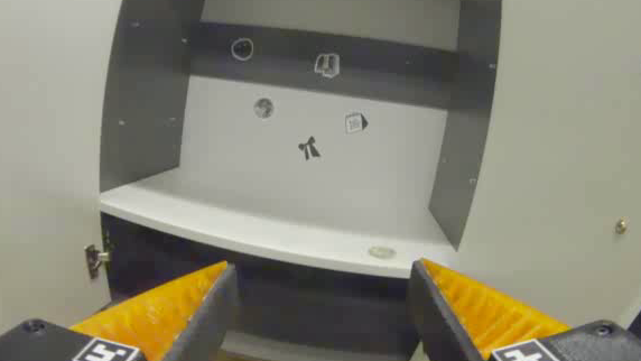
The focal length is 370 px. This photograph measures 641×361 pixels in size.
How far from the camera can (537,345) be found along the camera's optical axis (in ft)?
0.237

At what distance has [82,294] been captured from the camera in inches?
15.54

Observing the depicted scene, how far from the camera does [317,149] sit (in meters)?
0.666

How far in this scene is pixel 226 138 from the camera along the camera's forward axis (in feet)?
2.244

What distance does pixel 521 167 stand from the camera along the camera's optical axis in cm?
28.5

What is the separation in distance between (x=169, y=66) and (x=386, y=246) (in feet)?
1.627

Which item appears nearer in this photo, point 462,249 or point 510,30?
point 510,30

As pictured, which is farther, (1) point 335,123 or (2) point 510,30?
(1) point 335,123

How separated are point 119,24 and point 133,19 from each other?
0.038 m

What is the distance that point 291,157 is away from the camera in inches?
26.63

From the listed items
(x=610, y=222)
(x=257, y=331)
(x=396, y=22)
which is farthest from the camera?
(x=396, y=22)

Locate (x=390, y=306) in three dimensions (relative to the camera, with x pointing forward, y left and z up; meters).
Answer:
(0.604, -0.123, -0.262)

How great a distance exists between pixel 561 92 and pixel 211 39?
0.634m

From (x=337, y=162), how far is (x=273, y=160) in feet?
0.402

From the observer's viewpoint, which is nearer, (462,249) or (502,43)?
(502,43)

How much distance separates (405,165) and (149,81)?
48.1 centimetres

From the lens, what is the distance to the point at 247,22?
626mm

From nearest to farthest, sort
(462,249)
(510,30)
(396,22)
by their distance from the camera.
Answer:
(510,30) → (462,249) → (396,22)

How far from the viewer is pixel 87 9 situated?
30.6 cm

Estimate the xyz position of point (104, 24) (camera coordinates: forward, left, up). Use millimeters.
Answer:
(347, 273, 209)

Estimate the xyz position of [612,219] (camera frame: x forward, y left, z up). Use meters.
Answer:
(0.158, -0.170, -0.035)

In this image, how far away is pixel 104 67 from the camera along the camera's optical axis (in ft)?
1.233

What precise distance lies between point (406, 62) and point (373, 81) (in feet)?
0.240
